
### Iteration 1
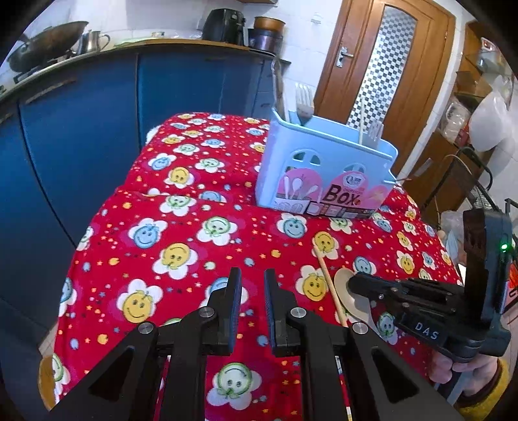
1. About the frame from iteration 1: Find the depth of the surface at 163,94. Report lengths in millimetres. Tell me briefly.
Roughly 542 mm from the viewpoint.
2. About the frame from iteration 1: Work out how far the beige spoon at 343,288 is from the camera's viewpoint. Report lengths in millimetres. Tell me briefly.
178 mm.

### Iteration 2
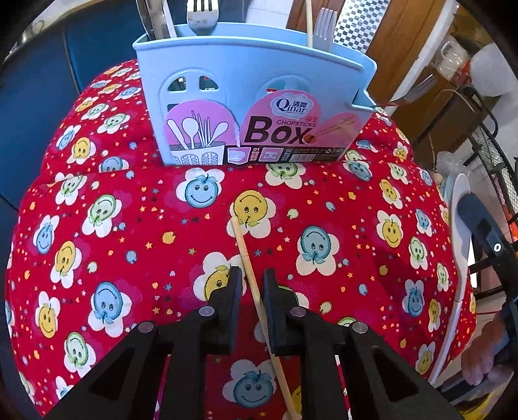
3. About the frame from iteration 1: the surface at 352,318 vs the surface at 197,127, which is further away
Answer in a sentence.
The farther one is the surface at 197,127.
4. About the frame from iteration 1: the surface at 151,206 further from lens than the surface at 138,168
No
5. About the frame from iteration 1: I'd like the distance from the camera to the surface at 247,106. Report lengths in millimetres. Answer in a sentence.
I'd estimate 1095 mm.
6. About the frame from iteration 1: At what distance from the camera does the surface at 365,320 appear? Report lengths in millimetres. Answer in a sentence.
Its depth is about 156 mm.
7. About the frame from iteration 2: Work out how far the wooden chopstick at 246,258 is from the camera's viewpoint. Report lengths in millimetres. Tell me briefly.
About 130 mm from the camera.
